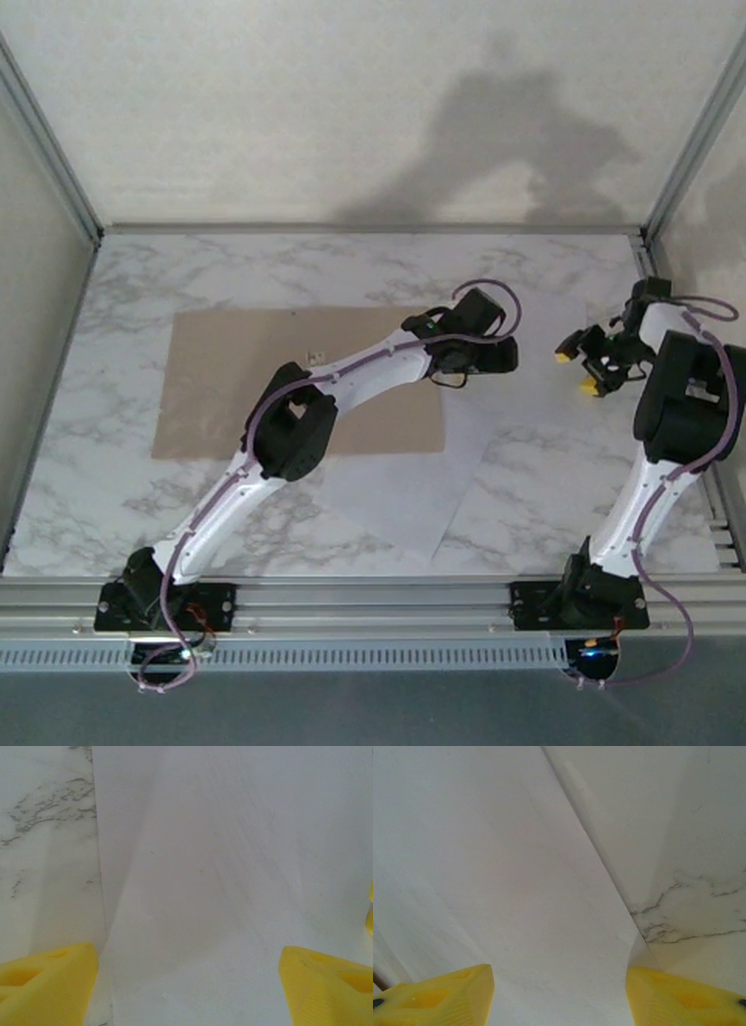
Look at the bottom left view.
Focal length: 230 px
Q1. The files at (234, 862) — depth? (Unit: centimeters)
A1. Its depth is about 12.5 cm.

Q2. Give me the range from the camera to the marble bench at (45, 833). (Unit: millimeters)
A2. About 86 mm from the camera.

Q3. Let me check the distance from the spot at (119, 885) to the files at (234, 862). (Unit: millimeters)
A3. That's roughly 62 mm.

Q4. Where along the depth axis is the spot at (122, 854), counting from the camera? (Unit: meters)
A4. That's 0.098 m.

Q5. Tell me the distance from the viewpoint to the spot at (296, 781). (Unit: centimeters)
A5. Close to 14.6 cm.

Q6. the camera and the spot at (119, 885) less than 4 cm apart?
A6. No

